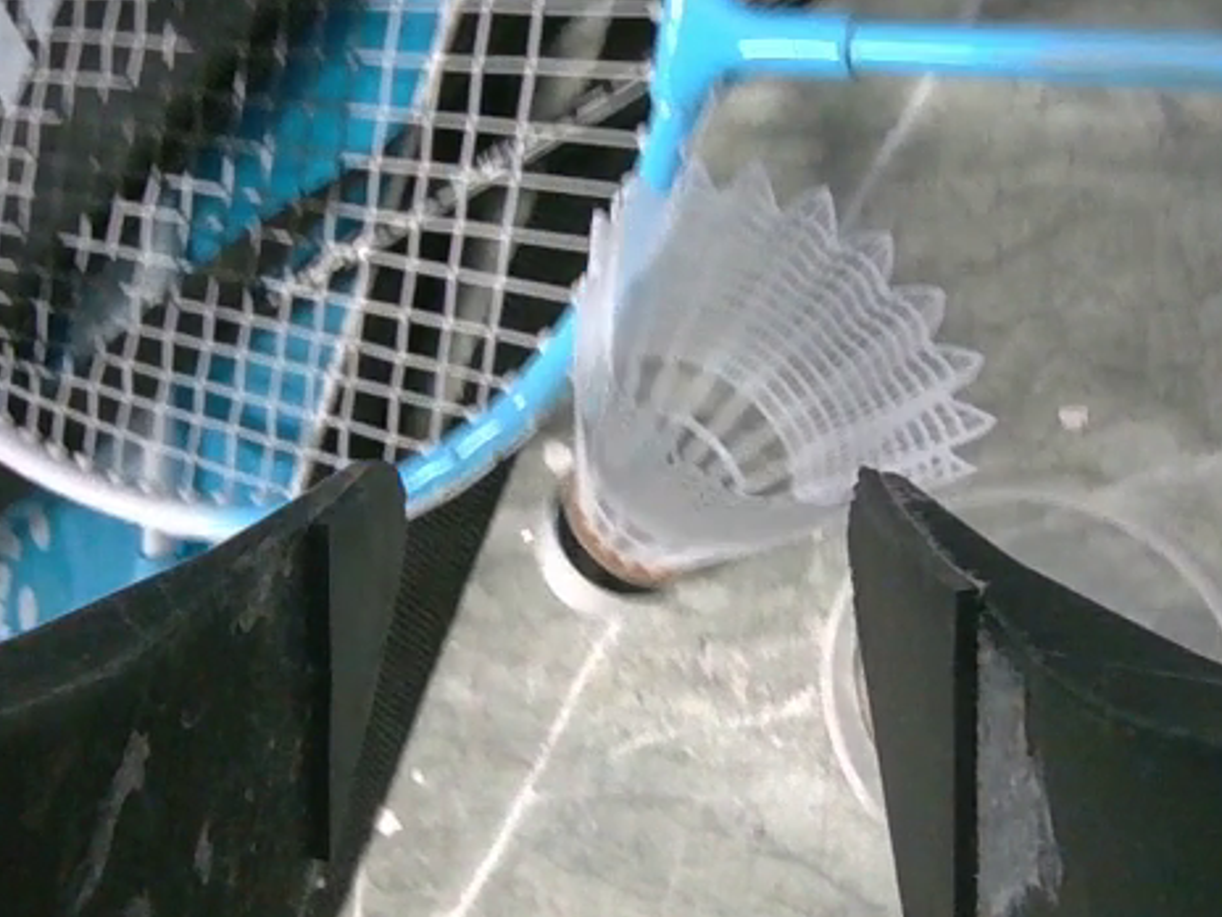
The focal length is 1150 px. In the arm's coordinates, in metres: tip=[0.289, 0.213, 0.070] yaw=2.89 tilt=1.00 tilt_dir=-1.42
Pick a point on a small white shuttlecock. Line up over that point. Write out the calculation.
Small white shuttlecock: at (770, 380)
Going straight down, the gripper lands at: (797, 464)
Error right in the image ~ -0.004 m
Error up in the image ~ 0.015 m
Image right, in the arm's axes = (cos(yaw), sin(yaw)) = (cos(2.89), sin(2.89)) = (-0.969, 0.249)
Image up, in the arm's axes = (-sin(yaw), cos(yaw)) = (-0.249, -0.969)
Move = error right * image right + error up * image up = -0.004 * (-0.969, 0.249) + 0.015 * (-0.249, -0.969) = (0.000, -0.016) m
Goal = tip + move = (0.289, 0.213) + (0.000, -0.016) = (0.289, 0.197) m
Length of the move = sqrt(0.000**2 + (-0.016)**2) = 0.016 m
Lined up already (within 0.02 m)? 0.016 < 0.02, so yes
